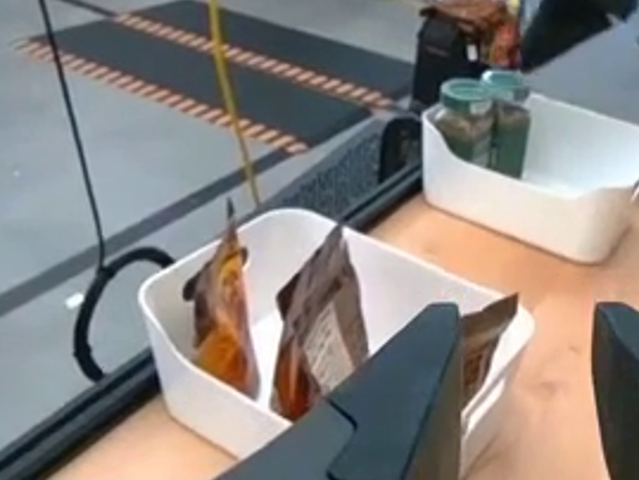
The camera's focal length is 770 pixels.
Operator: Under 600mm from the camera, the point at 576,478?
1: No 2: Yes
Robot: 2
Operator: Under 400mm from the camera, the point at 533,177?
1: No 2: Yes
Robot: 1
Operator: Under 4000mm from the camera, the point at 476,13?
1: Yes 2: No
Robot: 1
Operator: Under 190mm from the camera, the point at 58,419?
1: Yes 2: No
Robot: 2
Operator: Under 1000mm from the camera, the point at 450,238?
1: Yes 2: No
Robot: 1
